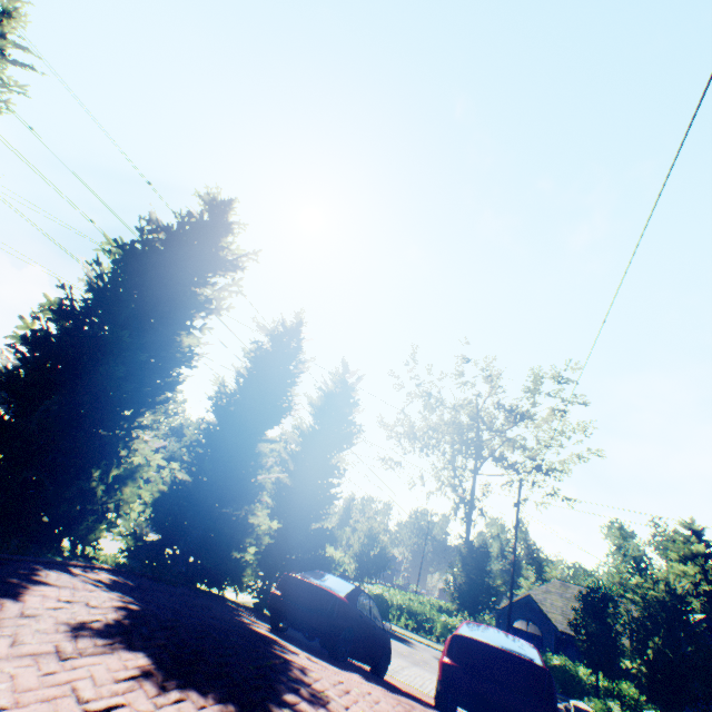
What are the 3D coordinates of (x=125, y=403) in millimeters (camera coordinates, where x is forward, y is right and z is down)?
(8195, -5314, 1088)

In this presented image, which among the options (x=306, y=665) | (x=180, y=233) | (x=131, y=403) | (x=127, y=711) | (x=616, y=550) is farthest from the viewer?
(x=616, y=550)

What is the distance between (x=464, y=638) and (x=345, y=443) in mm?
12495

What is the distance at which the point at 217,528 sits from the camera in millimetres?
10961

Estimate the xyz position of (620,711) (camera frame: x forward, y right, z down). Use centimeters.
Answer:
(1066, 791, 1064)

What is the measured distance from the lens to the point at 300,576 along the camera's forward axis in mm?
8570

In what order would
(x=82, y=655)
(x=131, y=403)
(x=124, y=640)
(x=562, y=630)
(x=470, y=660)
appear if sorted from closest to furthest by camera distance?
(x=82, y=655) < (x=124, y=640) < (x=470, y=660) < (x=131, y=403) < (x=562, y=630)

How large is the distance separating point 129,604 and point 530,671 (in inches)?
249

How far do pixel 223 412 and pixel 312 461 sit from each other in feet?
21.0

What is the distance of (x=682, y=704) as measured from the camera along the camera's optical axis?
40.2 feet

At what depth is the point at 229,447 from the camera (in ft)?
40.1

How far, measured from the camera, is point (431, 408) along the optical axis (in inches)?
1344

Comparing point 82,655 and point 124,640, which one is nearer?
point 82,655

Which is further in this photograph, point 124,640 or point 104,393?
point 104,393

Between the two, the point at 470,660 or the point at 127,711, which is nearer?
the point at 127,711

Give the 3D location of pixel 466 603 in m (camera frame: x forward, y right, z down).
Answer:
(23.97, 7.45, 16.67)

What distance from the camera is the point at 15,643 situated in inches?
121

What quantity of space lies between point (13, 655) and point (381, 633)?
9094 mm

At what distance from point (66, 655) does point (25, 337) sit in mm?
6577

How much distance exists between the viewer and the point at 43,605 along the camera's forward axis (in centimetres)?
403

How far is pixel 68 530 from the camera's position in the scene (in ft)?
21.9

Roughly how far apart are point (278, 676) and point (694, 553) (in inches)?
3076

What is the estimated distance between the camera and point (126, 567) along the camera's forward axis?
7934 mm
